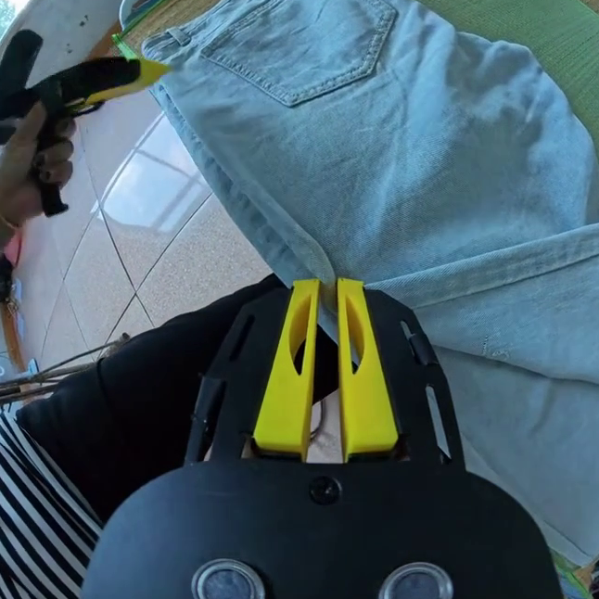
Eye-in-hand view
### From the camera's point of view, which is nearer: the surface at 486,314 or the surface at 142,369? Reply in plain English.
Going with the surface at 486,314.

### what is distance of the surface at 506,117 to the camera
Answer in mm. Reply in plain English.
179 mm.

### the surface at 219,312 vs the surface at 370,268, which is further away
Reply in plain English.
I'd go with the surface at 219,312.

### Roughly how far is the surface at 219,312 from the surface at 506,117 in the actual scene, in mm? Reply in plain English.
That's roughly 402 mm.

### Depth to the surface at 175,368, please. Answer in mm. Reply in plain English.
Estimated at 266 mm.

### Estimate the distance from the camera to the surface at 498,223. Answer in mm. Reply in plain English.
201 mm or so.

